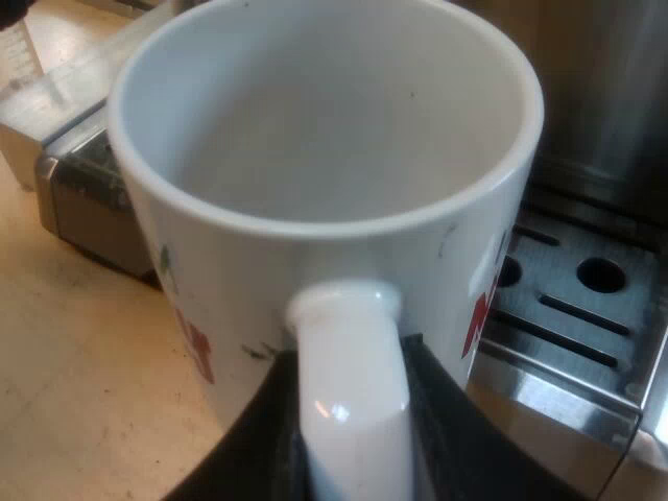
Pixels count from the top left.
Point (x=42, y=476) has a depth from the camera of 27.3 centimeters.
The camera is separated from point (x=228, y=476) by 7.1 centimeters.
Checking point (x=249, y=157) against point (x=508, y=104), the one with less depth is point (x=508, y=104).
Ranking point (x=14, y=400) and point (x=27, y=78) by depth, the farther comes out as point (x=27, y=78).
